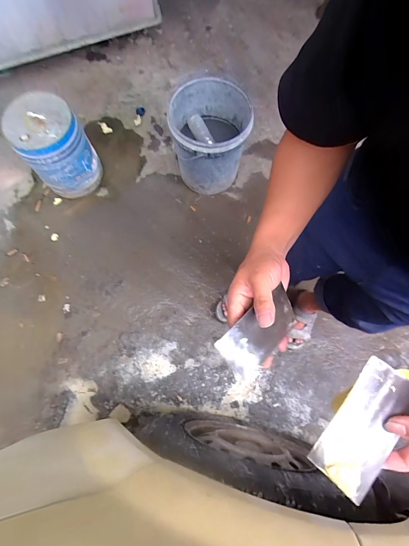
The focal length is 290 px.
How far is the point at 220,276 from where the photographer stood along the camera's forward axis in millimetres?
1274

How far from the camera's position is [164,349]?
1.192 meters

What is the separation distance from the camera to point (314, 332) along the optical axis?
1.234m

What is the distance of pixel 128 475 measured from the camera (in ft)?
1.475

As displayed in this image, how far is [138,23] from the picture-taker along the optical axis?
141.8cm

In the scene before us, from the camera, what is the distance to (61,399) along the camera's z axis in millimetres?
1156

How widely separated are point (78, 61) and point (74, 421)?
1.790m

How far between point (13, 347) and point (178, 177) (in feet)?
3.509

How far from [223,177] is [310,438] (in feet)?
3.668

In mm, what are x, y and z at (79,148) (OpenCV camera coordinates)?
(-510, -506, 1179)

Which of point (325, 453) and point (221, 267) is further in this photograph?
point (221, 267)

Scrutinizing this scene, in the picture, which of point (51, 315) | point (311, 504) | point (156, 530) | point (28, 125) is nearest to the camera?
point (156, 530)

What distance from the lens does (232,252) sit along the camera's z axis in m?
1.326

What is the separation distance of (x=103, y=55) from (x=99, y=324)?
1.500m

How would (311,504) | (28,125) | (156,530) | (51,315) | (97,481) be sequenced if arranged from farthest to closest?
1. (51,315)
2. (28,125)
3. (311,504)
4. (97,481)
5. (156,530)

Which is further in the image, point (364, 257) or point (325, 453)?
point (364, 257)

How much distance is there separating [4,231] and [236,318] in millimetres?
1445

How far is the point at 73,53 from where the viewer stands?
1.482 meters

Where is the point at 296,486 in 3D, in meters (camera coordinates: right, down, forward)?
(0.182, 0.420, 0.570)

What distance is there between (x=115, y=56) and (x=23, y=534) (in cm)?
209.8

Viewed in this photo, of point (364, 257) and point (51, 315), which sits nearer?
point (364, 257)

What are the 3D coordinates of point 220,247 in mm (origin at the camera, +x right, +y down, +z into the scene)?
(75, -118, 1335)

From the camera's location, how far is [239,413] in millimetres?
1133
